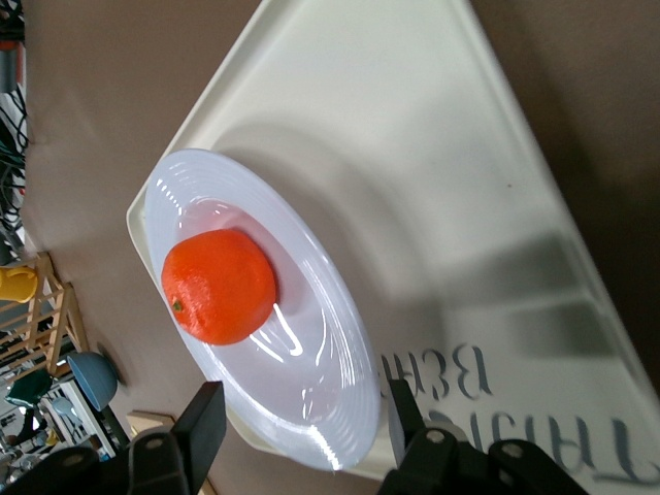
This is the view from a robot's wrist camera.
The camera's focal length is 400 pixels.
- Out of the spot at (231, 171) and the spot at (529, 344), which one is the farther away?
- the spot at (231, 171)
- Depth-wise, the spot at (309, 276) or the spot at (415, 147): which comes first?
- the spot at (415, 147)
- In terms of distance from the camera, by what margin does the spot at (342, 284) exceed the spot at (593, 326)?
- approximately 1.2 inches
- What's the depth of the spot at (526, 444) in this frame?
- approximately 4.1 inches
